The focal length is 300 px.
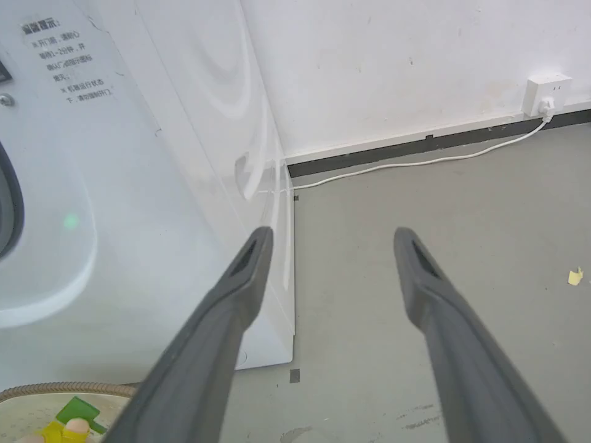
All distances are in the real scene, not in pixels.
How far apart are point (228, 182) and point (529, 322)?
0.51 m

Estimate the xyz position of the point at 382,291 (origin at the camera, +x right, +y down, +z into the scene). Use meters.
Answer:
(0.163, 0.131, 0.552)

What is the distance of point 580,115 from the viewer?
732mm

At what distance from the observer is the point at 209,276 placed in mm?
317

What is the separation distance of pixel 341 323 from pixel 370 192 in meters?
0.36

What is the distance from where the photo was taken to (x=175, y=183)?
0.24 m

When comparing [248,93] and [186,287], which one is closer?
[186,287]

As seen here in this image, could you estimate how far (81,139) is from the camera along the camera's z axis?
0.21m

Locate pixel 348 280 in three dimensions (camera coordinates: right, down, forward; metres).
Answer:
(0.104, 0.116, 0.588)

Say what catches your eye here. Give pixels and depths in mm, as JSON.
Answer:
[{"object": "notice", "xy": [66, 61], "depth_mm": 181}, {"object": "washing machine", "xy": [137, 185], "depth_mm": 240}]

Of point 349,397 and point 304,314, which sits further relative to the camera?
point 304,314

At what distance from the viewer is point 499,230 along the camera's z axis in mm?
579

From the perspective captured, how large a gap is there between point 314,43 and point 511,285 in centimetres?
62.6

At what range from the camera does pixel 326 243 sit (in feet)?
2.20

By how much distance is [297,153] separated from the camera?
0.82 metres

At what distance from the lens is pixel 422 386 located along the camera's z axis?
42.6 cm

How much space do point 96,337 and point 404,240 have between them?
0.44m

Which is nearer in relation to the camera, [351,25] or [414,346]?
[414,346]
